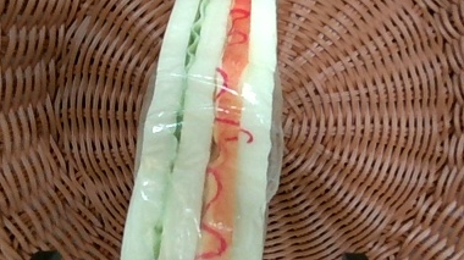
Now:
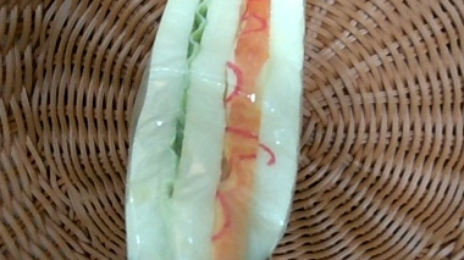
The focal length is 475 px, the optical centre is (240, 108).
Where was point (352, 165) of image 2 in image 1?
[324, 154]
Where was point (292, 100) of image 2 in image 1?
[267, 95]
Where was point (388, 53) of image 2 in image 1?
[350, 59]
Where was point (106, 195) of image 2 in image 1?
[118, 185]
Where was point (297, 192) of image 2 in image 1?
[280, 178]
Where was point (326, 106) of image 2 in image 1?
[301, 105]
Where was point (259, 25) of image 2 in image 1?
[241, 38]
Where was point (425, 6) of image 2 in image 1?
[379, 22]
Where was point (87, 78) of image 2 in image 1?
[101, 85]
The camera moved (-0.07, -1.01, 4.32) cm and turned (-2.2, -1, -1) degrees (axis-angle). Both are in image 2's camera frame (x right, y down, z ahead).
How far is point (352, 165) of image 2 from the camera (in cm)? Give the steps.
Same point in image 1: (324, 154)
Lens distortion: small
With the camera's turn undone = (324, 154) rotated by (2.2, 1, 1) degrees = (332, 137)
Disparity in y = 137 - 165 = -28 px
Pixels from centre = 137 - 108 = 29 px
Depth = (focal length * move down - pixels from centre * move ahead) / disparity = (475 * (-1.01) - 29 * 4.32) / (-28) = (-479.75 - 125.28) / (-28) = -605.03 / (-28) = 21.6 cm
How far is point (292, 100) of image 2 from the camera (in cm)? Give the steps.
Same point in image 1: (267, 95)
Lens distortion: small
With the camera's turn undone = (267, 95) rotated by (2.2, 1, 1) degrees = (276, 77)
Disparity in y = 77 - 100 = -23 px
Pixels from centre = 77 - 108 = -31 px
Depth = (focal length * move down - pixels from centre * move ahead) / disparity = (475 * (-1.01) - (-31) * 4.32) / (-23) = (-479.75 - (-133.92)) / (-23) = -345.83 / (-23) = 15.0 cm
